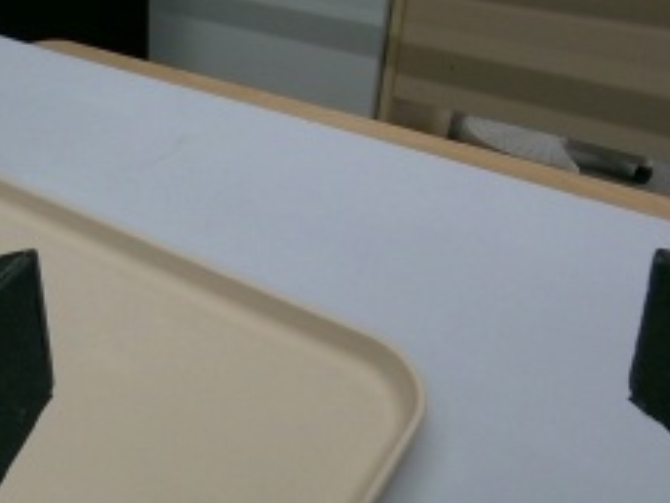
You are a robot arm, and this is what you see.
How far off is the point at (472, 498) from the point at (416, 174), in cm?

Roughly 25.2 centimetres.

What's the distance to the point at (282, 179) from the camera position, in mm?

Roughly 389 millimetres from the viewpoint.

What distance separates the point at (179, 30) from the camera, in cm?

The point at (179, 30) sits about 168.1 centimetres away.

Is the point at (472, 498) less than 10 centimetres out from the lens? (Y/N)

N

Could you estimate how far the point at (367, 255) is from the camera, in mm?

The depth is 322 millimetres.

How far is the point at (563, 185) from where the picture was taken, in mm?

I'd estimate 462 millimetres.

